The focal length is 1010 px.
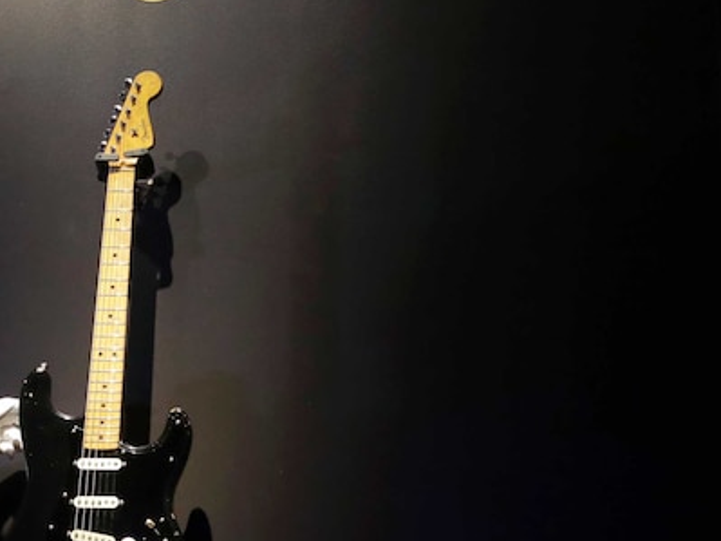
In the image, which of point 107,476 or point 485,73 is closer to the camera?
point 107,476

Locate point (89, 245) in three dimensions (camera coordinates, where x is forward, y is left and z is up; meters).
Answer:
(1.98, 0.54, 0.05)

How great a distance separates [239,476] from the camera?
185cm

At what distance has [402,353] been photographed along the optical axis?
1.92m

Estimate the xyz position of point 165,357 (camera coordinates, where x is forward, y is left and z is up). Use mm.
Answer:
(1909, 375, -166)

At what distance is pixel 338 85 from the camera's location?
2.06 meters

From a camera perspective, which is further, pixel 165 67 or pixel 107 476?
pixel 165 67

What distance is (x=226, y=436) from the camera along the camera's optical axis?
73.7 inches

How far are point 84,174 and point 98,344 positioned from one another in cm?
43

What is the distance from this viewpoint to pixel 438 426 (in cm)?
188

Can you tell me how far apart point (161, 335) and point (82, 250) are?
0.25 meters

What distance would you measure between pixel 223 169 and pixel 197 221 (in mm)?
118

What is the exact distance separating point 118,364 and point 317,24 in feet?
2.69

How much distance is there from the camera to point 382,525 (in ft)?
6.00

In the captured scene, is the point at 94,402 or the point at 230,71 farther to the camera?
the point at 230,71

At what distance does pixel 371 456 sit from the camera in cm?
186

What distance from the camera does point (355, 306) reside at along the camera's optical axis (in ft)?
6.37

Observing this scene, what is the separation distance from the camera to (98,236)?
1991 millimetres

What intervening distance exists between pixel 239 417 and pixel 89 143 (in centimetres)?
65

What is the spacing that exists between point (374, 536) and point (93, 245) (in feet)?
2.59

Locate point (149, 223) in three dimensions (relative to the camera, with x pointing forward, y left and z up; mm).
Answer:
(1990, 421, 93)
